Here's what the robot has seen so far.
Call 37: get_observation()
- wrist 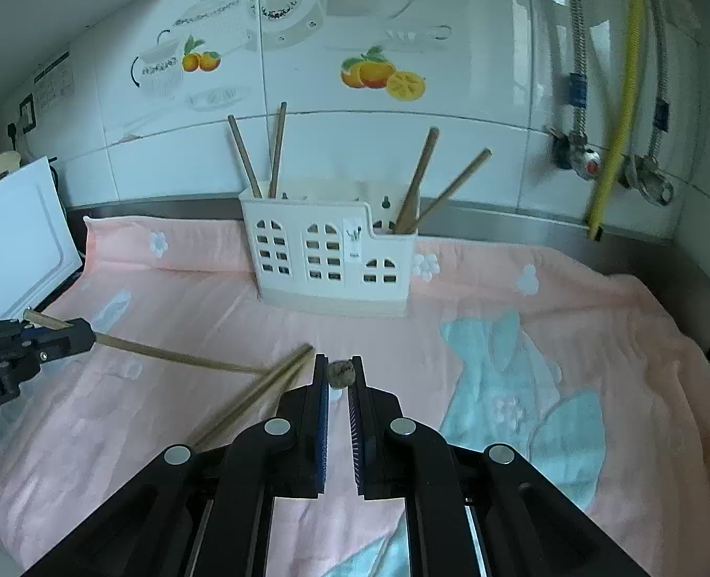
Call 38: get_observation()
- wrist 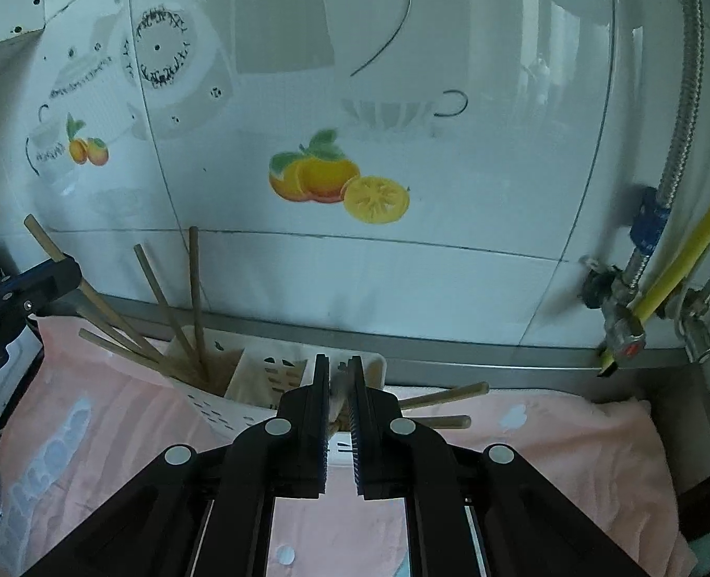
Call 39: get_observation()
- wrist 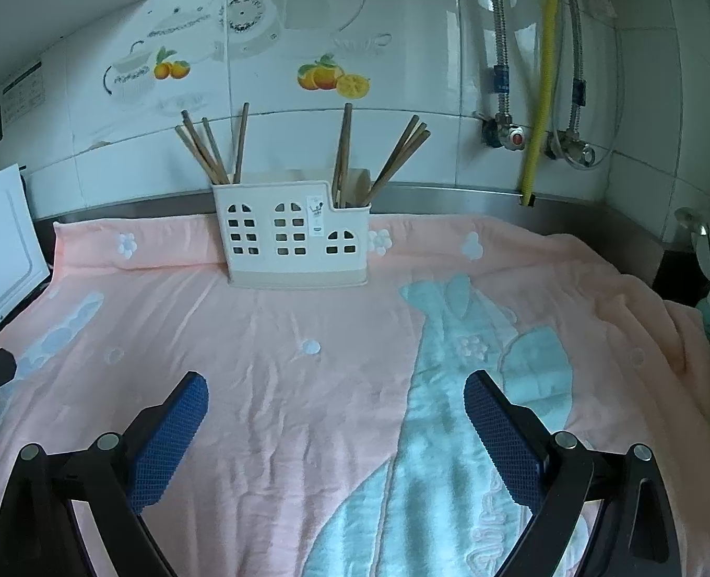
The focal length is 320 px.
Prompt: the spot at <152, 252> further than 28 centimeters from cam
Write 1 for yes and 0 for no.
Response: 1

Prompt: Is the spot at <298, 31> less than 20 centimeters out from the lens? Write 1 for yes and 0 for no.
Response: 0

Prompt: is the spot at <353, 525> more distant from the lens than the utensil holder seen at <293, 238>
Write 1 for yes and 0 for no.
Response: 0

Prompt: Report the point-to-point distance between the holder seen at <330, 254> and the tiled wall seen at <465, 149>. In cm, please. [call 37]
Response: approx. 21.0 centimeters

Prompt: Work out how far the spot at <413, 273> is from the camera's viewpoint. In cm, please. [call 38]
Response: approx. 25.7 centimeters

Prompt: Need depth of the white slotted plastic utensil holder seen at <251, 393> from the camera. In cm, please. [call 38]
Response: approx. 28.1 centimeters

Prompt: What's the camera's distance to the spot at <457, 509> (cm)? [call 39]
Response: approx. 17.7 centimeters

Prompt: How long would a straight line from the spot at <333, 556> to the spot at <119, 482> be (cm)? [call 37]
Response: approx. 19.4 centimeters

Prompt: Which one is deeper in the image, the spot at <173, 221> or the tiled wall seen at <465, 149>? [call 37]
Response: the spot at <173, 221>

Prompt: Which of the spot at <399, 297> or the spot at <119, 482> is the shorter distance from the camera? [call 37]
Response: the spot at <119, 482>

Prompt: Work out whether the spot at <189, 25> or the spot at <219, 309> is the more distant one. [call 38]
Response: the spot at <219, 309>

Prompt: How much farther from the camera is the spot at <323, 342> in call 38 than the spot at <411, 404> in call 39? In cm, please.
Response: 4.7 centimeters

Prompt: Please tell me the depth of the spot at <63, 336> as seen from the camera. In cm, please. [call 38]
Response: approx. 36.5 centimeters

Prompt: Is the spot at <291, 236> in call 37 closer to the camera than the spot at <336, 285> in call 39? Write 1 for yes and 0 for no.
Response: 1

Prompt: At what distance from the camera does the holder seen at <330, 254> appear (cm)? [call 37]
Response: approx. 34.3 centimeters

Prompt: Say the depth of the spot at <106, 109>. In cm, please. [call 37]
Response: approx. 35.9 centimeters

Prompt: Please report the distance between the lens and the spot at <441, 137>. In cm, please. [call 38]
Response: approx. 18.0 centimeters

